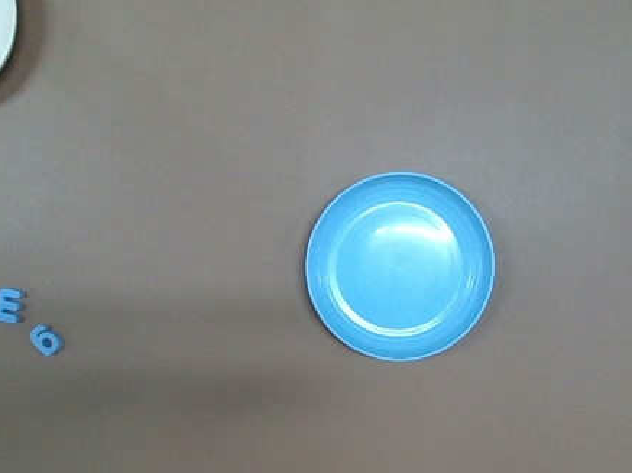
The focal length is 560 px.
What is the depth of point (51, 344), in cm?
61.6
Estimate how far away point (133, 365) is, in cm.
62.3
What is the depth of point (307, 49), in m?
0.585
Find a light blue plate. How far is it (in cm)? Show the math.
Location: (401, 259)
Edges: (305, 266), (493, 266)
Apparent size = 493 - 305 = 188 px
Real size ~ 19.8 cm
Depth = focal length * real size / apparent size = 560 * 19.8 / 188 = 59.0 cm
